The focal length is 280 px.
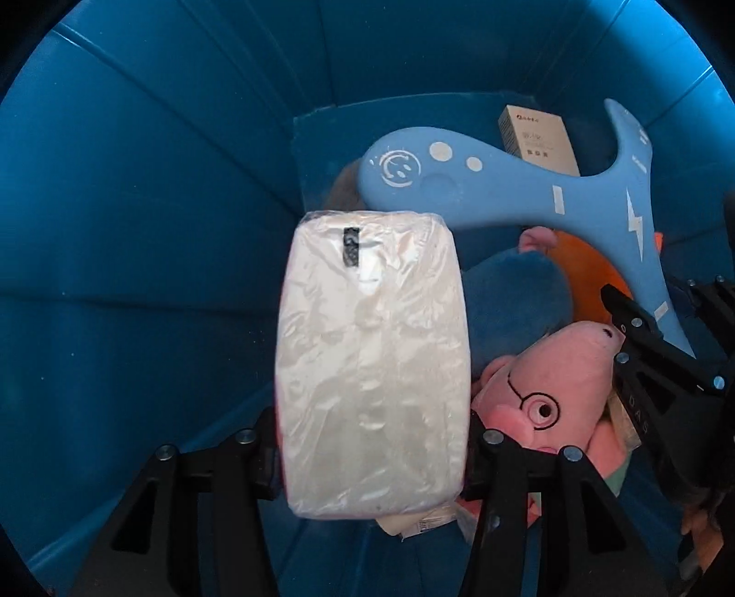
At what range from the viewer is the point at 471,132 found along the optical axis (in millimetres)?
214

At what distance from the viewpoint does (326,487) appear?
0.210ft

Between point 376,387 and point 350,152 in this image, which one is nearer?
point 376,387

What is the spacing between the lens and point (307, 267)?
78mm

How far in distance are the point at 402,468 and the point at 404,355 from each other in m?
0.03

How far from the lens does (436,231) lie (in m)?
0.08

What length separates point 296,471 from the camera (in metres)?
0.07

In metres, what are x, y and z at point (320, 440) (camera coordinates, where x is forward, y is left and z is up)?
(0.067, 0.012, -0.034)

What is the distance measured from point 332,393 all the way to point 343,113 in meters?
0.27

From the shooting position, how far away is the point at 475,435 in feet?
0.25

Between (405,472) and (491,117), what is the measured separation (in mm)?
295

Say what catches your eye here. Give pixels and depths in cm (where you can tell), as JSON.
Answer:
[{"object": "blue bin", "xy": [138, 230]}, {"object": "pig plush", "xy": [551, 381]}, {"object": "wrapped tissue pack", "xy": [372, 358], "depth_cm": 7.1}]

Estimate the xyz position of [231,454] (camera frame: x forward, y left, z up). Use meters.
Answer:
(0.063, 0.036, -0.040)

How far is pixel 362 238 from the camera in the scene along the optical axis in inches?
3.12

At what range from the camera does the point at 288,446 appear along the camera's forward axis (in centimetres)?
6.6

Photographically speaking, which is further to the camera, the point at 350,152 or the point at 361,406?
the point at 350,152
